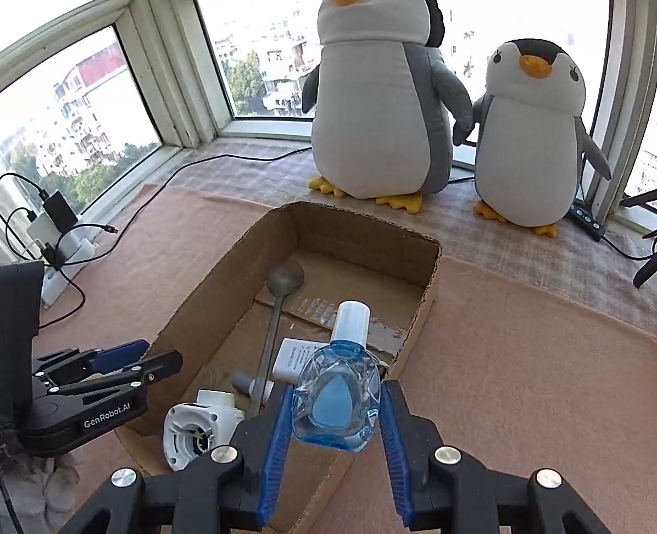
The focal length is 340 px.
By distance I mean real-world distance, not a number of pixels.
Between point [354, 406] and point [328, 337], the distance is 0.180 m.
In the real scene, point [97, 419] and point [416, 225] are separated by 0.347 m, point to point.
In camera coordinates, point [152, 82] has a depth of 0.522 m.
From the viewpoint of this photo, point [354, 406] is 0.106 m away.
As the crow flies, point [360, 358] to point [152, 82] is 0.665 m.
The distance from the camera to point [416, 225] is 0.372 m.
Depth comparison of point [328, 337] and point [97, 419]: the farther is point [328, 337].
